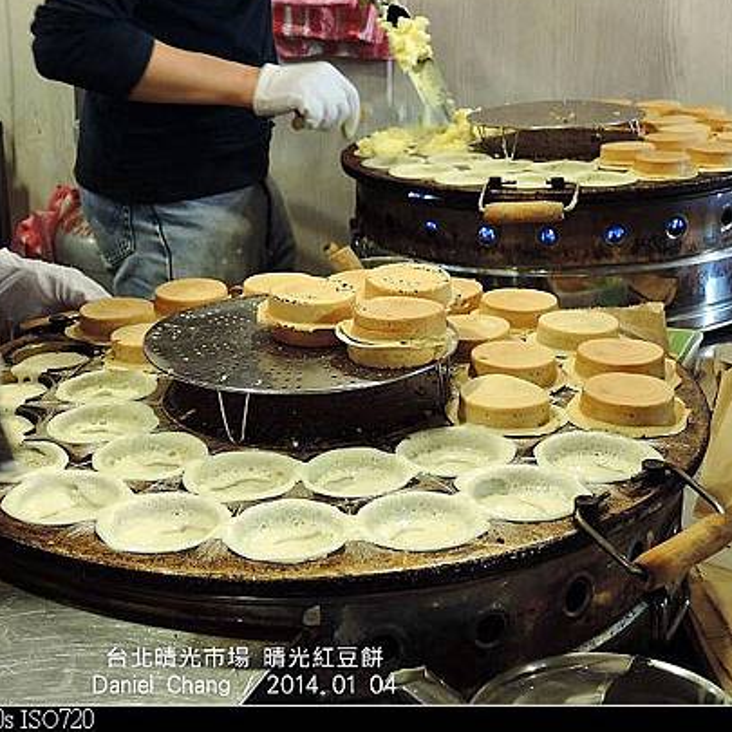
Between the metal scraper tool at (423, 67) and the round cast iron griddle at (281, 577), the nearer to the camera turns out to be the round cast iron griddle.
The z-distance from the camera to the metal pot at (600, 682) is 1.26 m.
The camera is separated from the spot at pixel (535, 80) by 2.51 m.
The estimated depth of the spot at pixel (478, 479) from the camera is 1.33 m.
The distance from the camera to the round metal lid at (253, 355) is 1.42 m.
